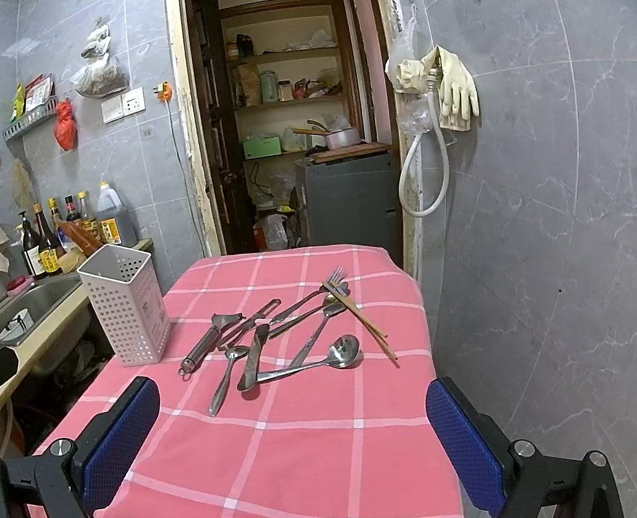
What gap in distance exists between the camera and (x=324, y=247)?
0.700m

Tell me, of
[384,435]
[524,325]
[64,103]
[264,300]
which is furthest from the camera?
[64,103]

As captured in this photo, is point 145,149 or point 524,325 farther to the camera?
point 145,149

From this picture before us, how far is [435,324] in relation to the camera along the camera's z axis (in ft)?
4.047

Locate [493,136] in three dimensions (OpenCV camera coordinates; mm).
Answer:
(445, -316, 667)

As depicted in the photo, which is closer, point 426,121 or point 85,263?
point 85,263

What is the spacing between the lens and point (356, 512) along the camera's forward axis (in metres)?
0.194

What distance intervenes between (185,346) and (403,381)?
1.045 ft

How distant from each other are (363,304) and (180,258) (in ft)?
2.675

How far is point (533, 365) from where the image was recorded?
58.5 cm

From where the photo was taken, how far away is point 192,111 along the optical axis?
0.896m

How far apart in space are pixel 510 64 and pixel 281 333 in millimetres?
736

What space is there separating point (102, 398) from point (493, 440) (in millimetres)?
443

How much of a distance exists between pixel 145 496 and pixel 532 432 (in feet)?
2.613

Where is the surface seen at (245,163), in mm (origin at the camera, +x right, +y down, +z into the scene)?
(-493, -670, 2091)

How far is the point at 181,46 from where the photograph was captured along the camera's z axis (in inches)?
31.38

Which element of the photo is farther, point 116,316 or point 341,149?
point 341,149

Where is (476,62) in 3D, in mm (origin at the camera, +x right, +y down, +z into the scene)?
(422, -521, 636)

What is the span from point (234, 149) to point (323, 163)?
0.746 meters

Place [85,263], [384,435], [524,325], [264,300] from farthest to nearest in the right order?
[524,325] → [264,300] → [85,263] → [384,435]

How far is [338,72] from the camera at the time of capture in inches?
78.96

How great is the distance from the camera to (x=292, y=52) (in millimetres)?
1889

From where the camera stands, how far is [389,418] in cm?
28.3
